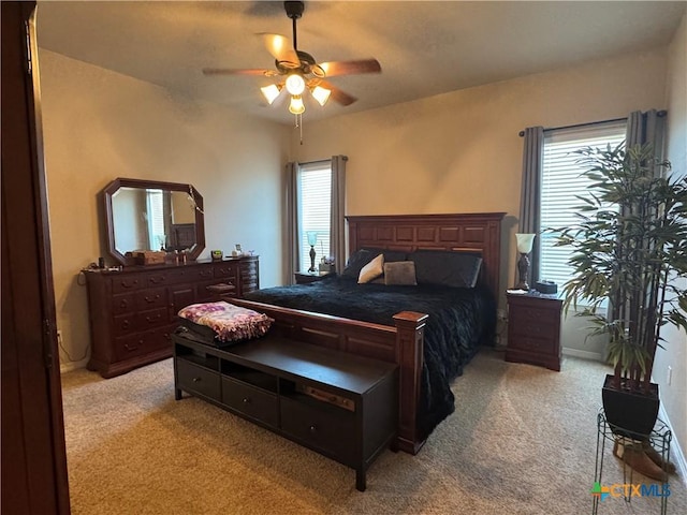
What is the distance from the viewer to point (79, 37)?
299 cm

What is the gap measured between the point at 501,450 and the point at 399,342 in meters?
0.95

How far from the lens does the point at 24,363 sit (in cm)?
83

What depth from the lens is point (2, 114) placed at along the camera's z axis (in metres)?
0.80

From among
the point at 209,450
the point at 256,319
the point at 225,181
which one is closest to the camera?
the point at 209,450

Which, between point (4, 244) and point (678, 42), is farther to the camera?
point (678, 42)

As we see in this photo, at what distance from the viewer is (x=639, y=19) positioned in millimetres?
2752

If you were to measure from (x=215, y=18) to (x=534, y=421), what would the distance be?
3828mm

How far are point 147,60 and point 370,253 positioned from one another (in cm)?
314

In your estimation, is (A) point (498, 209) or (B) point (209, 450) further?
(A) point (498, 209)

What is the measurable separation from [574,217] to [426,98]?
2.23m

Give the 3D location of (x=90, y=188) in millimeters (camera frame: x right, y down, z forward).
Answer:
(-2554, -699, 3570)

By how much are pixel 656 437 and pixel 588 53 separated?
10.7 ft

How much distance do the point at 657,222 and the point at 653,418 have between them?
43.6 inches

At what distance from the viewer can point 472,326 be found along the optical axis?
3.30m

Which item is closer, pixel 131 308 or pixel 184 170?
pixel 131 308

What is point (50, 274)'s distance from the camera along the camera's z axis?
0.90 m

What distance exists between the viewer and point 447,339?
2.70 meters

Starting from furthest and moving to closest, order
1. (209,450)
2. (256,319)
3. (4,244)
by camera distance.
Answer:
(256,319)
(209,450)
(4,244)

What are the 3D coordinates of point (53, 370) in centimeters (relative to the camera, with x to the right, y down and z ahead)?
(-73, 29, 89)

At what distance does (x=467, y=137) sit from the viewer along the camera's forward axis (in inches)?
167

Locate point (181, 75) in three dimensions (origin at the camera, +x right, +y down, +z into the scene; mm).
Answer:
(-1732, -1951, 3789)

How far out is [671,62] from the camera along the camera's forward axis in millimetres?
3027
